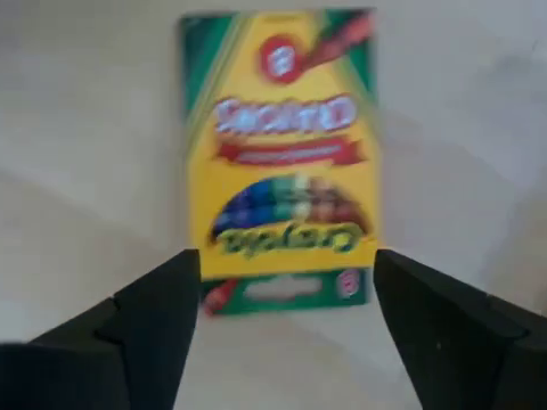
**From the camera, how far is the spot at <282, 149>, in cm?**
about 13.6 cm

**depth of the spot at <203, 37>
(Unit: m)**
about 0.132 m

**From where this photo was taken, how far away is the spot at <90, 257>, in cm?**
about 14.3 cm

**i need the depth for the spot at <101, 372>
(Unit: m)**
about 0.050 m

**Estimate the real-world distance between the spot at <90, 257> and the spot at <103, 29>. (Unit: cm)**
about 8.9 cm

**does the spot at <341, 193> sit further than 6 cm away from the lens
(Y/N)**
Y

